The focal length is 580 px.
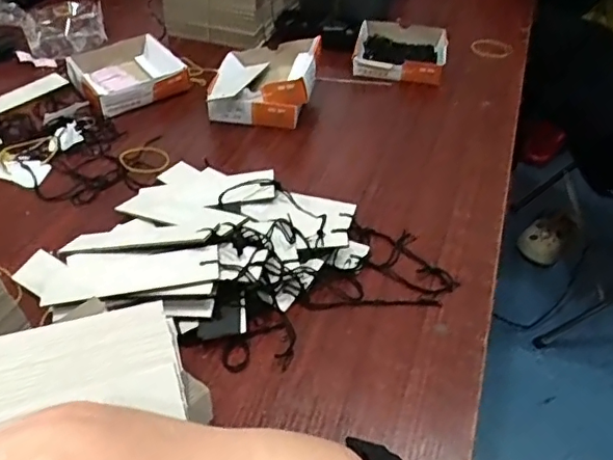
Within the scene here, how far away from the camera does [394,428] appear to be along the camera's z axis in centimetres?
39.4

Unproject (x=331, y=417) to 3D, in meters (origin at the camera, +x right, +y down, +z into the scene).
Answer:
(0.017, 0.128, 0.398)

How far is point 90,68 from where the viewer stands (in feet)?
2.406

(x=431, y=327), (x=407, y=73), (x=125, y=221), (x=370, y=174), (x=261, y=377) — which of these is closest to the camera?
(x=261, y=377)

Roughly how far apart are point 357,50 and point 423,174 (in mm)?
247

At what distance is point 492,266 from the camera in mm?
510

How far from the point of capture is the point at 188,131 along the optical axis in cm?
64.4

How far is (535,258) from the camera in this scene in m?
1.551

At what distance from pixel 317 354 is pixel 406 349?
0.068 meters

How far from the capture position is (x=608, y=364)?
47.01 inches

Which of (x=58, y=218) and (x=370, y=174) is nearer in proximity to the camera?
(x=58, y=218)

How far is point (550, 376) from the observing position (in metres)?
1.303

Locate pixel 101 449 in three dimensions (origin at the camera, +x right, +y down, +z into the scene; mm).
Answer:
(-72, 77, 204)

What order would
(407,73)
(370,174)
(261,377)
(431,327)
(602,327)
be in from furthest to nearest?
(602,327) > (407,73) > (370,174) > (431,327) > (261,377)

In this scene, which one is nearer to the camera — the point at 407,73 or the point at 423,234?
the point at 423,234

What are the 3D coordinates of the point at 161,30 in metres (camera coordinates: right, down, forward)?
(-0.210, -0.288, 0.839)

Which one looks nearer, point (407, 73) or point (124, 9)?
point (407, 73)

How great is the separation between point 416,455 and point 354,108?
43.0 cm

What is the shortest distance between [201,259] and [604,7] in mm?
1355

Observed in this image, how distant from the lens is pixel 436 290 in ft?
1.561

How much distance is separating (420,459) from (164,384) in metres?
0.177

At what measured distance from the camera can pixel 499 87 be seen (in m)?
0.717

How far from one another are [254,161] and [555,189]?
1.292m
